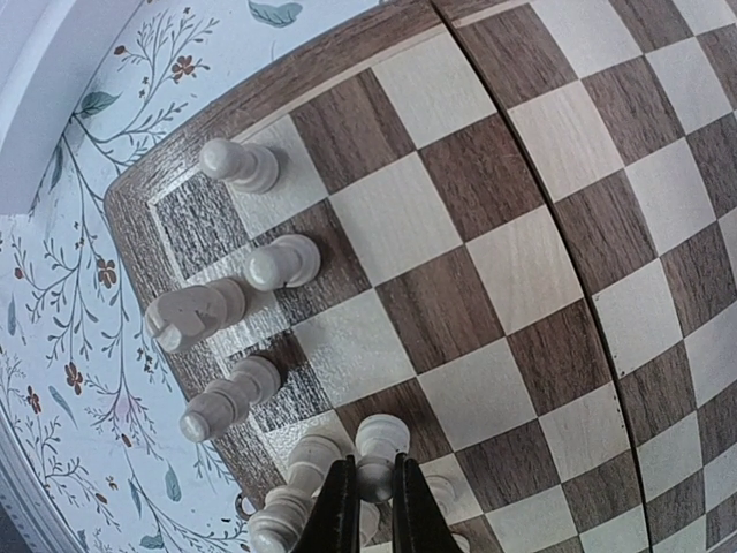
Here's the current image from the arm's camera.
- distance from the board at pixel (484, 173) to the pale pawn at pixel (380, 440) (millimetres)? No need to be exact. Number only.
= 81
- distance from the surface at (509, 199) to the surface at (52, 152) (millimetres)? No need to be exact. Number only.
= 230
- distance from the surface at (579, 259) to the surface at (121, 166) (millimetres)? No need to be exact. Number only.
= 193
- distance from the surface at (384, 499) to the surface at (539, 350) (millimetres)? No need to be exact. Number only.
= 66
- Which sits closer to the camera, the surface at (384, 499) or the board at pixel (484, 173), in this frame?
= surface at (384, 499)
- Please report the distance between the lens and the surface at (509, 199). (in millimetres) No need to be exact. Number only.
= 108
